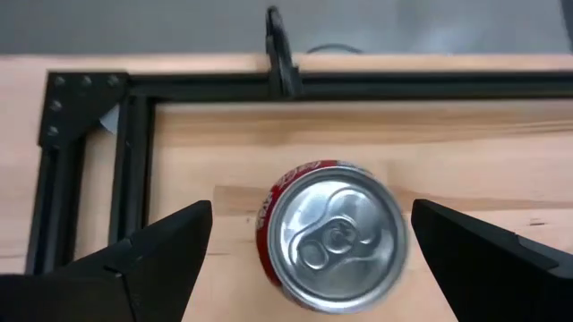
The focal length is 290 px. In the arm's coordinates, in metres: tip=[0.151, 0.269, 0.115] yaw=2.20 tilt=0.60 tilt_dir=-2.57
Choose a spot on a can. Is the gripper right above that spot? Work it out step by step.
Can: at (333, 235)
Spot straight below the gripper: (315, 214)
Error right in the picture ≈ 0.006 m
Error up in the picture ≈ -0.008 m
Picture right, in the arm's axes = (cos(yaw), sin(yaw)) = (cos(2.20), sin(2.20)) = (-0.589, 0.808)
Picture up, in the arm's axes = (-sin(yaw), cos(yaw)) = (-0.808, -0.589)
Move = error right × picture right + error up × picture up = 0.006 × (-0.589, 0.808) + (-0.008) × (-0.808, -0.589) = (0.003, 0.010) m
New position = tip + move = (0.151, 0.269) + (0.003, 0.010) = (0.154, 0.279) m
Length of the move = √(0.003² + 0.010²) = 0.010 m
Lined up (within 0.02 m)? 0.010 < 0.02, so yes
